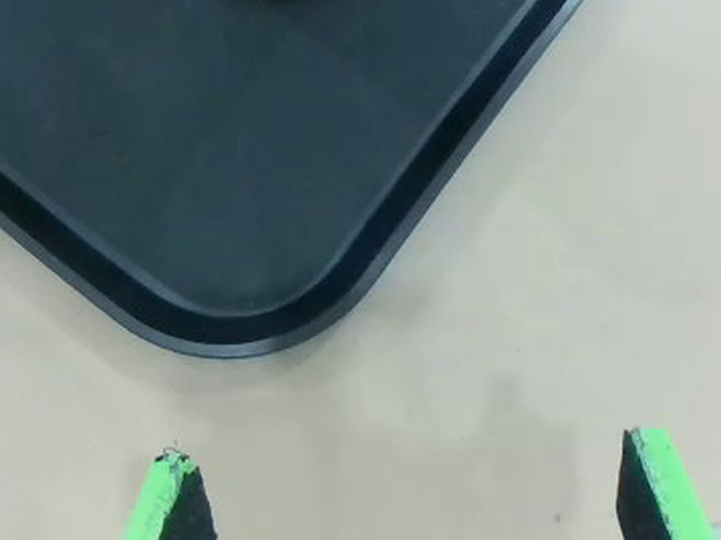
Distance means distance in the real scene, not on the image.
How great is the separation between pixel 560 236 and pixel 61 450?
194 mm

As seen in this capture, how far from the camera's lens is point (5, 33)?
248 millimetres

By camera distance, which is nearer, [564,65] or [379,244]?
[379,244]

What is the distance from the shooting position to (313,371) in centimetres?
24.7

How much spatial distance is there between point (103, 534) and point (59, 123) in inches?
5.73

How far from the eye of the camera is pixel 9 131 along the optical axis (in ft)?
0.802

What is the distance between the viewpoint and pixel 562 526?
247 millimetres

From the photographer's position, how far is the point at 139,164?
247mm

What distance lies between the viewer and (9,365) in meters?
0.239

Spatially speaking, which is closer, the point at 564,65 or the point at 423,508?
the point at 423,508

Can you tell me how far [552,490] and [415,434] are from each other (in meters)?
0.055

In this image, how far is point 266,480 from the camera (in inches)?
9.54

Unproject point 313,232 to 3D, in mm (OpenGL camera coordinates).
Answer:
(-16, 13, -249)

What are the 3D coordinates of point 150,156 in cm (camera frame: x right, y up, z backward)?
(-7.4, 4.0, -24.7)

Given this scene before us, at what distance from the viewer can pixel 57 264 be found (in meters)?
0.231

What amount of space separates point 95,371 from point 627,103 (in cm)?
22.0

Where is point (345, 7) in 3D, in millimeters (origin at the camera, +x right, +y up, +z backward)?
(-7, 97, -258)

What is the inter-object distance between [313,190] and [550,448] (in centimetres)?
12.4

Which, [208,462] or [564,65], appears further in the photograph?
[564,65]

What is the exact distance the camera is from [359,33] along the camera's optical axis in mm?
257

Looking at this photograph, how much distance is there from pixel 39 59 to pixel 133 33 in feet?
0.123
